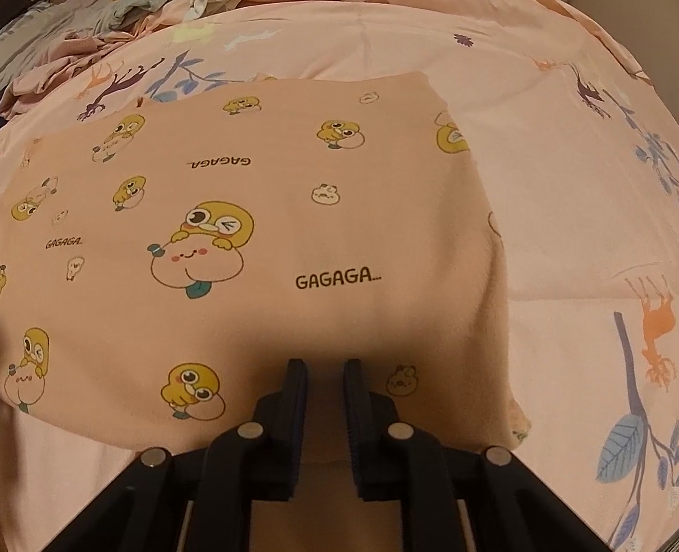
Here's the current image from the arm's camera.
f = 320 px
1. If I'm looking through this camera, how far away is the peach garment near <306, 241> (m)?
0.127
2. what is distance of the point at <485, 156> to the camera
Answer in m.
0.175
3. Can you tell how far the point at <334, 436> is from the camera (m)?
0.097
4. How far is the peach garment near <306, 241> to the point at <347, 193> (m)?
0.030
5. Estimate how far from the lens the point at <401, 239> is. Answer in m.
0.123
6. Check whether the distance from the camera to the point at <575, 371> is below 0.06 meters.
no
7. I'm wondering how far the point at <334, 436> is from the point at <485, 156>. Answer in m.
0.177
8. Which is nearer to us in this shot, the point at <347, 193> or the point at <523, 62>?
point at <347, 193>
